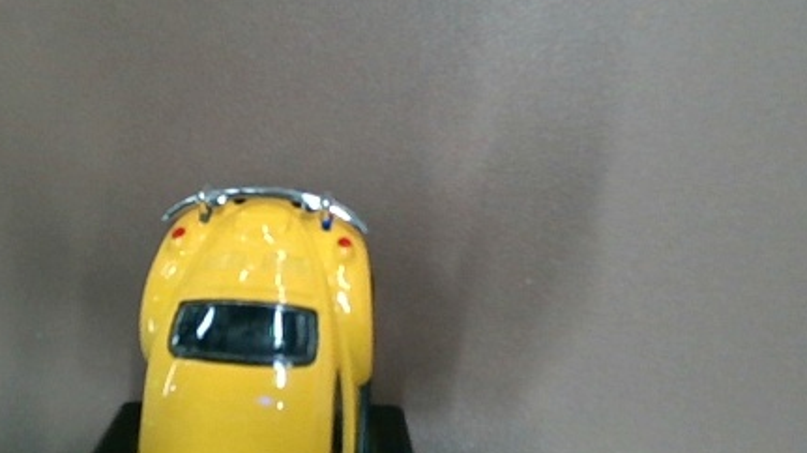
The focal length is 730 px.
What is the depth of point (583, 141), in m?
0.148
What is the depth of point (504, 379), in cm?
15.3
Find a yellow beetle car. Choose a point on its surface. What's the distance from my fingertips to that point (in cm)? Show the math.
Where the fingertips would meet: pixel (265, 446), depth ≈ 16.4 cm
Yellow beetle car: pixel (257, 296), depth ≈ 13.2 cm
Ahead = object depth - fingertip depth = 13.2 - 16.4 = -3.2 cm
Right of the fingertips ≈ 0.1 cm
Down from the fingertips ≈ -3.9 cm
Straight-line distance = sqrt(ahead^2 + right^2 + down^2) = sqrt((-3.2)^2 + 0.1^2 + (-3.9)^2) = 5.0 cm
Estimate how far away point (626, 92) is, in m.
0.146
